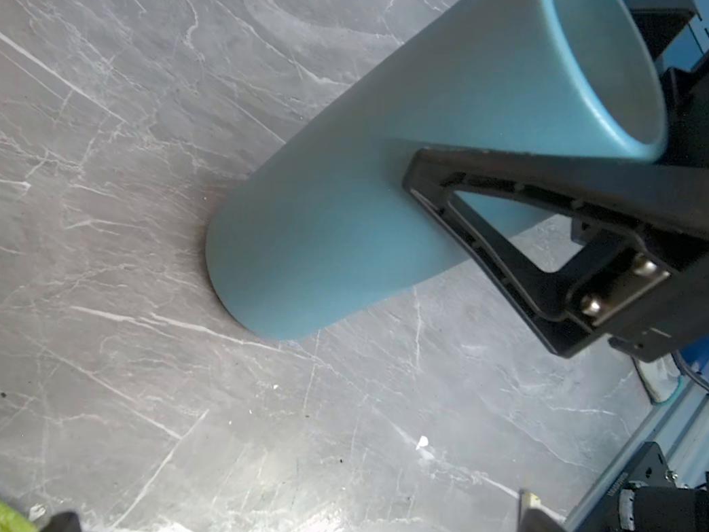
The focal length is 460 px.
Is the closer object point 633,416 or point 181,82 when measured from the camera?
point 181,82

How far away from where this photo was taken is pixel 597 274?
0.156 metres

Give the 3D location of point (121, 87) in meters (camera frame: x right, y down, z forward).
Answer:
(-0.149, -0.106, 0.276)

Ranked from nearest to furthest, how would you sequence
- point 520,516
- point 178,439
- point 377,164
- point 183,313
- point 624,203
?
point 624,203 < point 377,164 < point 178,439 < point 183,313 < point 520,516

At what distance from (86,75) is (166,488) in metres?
0.231

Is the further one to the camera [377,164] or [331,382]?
[331,382]

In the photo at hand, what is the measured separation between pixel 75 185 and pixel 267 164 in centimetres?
11.2

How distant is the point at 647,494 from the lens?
0.451 metres

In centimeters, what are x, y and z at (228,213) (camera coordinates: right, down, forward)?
(-7.4, -2.8, 25.7)

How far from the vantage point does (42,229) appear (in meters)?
0.225

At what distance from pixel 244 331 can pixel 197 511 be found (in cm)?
9.7

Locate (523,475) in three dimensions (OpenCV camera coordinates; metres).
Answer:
(0.141, 0.167, 0.404)

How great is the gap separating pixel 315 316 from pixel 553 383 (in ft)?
1.038

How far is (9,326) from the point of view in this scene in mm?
204

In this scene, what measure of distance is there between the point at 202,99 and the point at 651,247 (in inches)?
10.93

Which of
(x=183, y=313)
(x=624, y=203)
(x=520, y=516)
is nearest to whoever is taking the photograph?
(x=624, y=203)

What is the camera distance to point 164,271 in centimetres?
25.9

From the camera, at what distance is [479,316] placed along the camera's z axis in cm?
43.0

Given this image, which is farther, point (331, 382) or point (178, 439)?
point (331, 382)

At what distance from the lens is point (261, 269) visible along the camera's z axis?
0.780ft

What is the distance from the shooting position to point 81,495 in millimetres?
203

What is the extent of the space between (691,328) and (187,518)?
0.760ft

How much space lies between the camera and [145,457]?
0.739 ft
